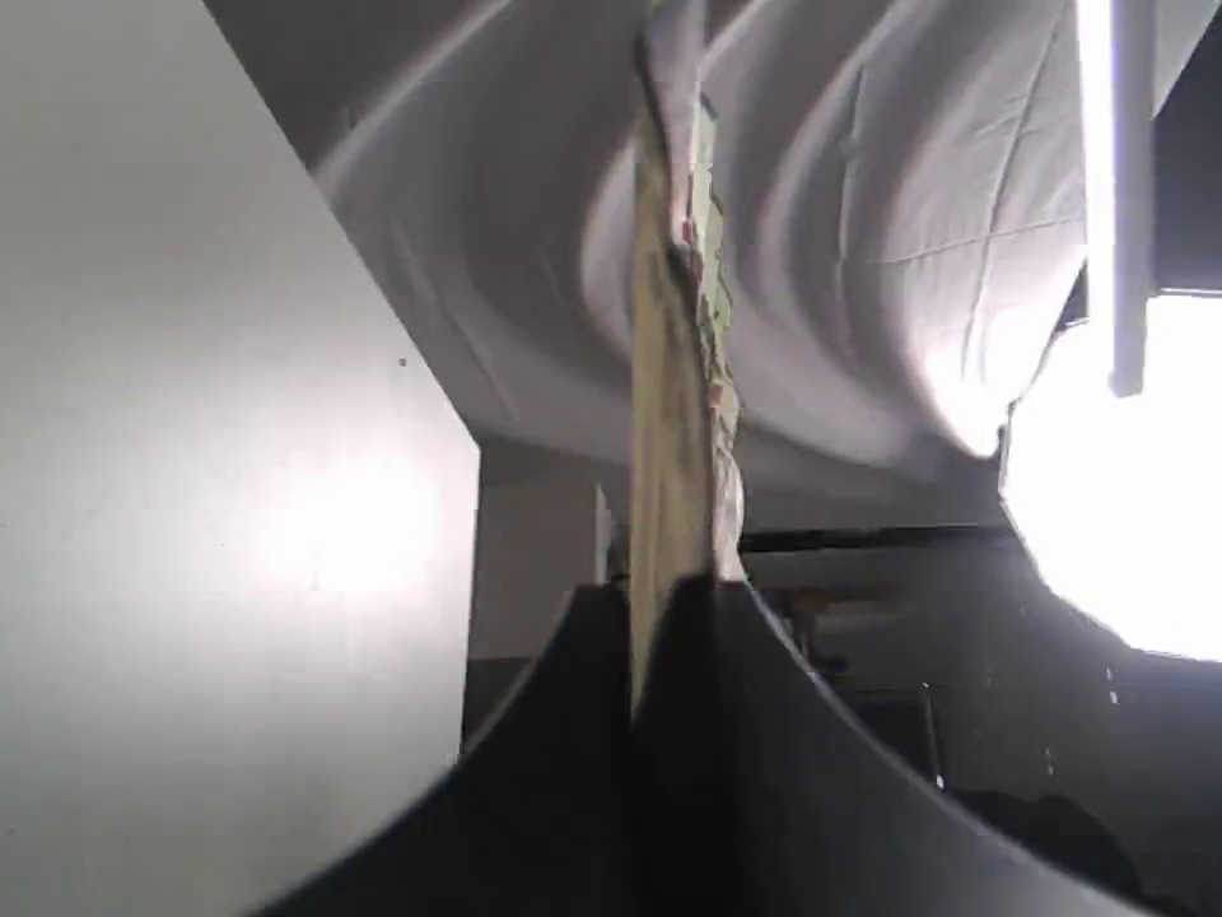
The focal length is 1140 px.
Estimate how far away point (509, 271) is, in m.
1.901
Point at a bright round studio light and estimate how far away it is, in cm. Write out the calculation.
Location: (1220, 501)
Edge pixels: (1216, 296), (1216, 660)
Apparent size = 660 - 296 = 364 px
Real size ≈ 81.8 cm
Depth = focal length * real size / apparent size = 1140 * 81.8 / 364 = 256.2 cm
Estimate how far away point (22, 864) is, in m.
0.348
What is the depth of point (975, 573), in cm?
555.8
